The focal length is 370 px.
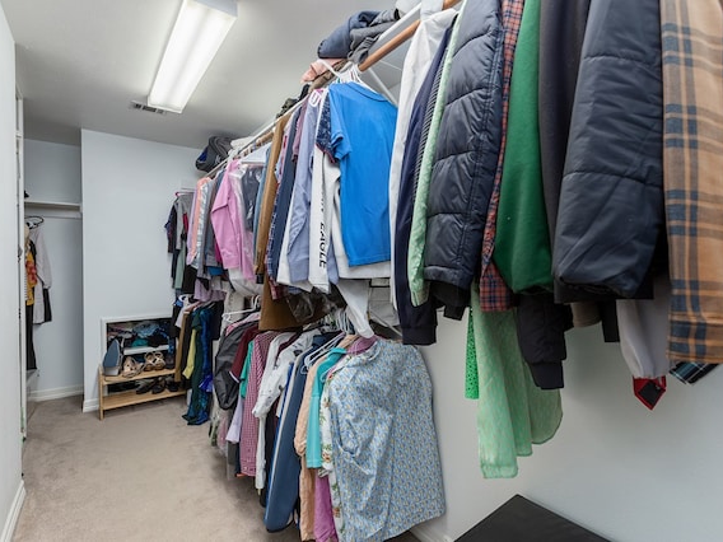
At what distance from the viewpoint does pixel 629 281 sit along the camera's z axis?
456 mm

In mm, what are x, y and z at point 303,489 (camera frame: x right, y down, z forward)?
(-223, 833, 1409)

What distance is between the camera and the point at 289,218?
1292mm

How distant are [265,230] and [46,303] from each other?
10.2 feet

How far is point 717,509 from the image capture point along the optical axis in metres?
0.87

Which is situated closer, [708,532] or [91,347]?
[708,532]

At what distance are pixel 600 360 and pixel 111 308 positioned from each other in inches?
145

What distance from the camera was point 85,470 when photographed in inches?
87.0

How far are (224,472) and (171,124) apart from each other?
2.71m

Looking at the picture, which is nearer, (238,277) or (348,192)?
(348,192)

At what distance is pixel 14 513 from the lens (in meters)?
1.71

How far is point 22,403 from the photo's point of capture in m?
2.40

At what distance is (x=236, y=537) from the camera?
65.8 inches

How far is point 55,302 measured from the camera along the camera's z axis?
348 centimetres

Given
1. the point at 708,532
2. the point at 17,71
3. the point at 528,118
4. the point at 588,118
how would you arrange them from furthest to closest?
the point at 17,71
the point at 708,532
the point at 528,118
the point at 588,118

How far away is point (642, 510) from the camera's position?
1.00m

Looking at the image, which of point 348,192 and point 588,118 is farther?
point 348,192

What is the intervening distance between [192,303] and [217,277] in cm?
49

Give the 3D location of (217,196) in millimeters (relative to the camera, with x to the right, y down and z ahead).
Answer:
(-896, -460, 2263)

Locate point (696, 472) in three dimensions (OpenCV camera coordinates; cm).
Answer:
(79, 47, 90)

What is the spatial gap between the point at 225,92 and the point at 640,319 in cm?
271

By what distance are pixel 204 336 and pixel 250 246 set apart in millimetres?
1336

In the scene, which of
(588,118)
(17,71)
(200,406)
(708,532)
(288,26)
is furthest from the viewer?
(200,406)
